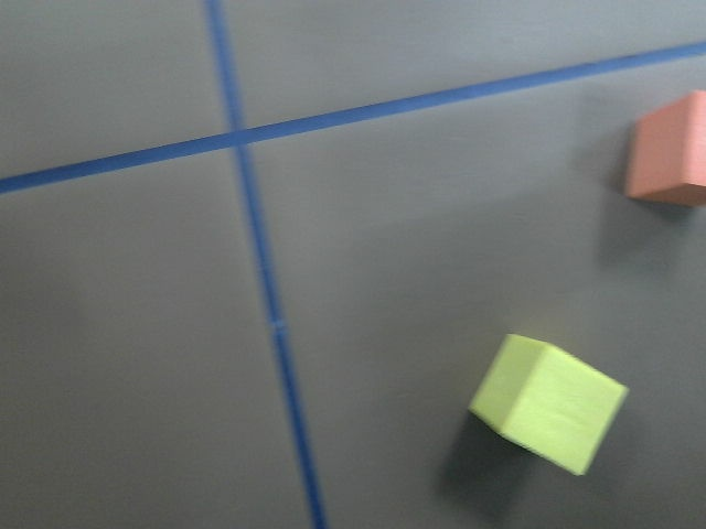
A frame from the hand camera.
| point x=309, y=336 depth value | 14.1 inches. |
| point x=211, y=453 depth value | 13.9 inches. |
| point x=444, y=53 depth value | 14.6 inches. |
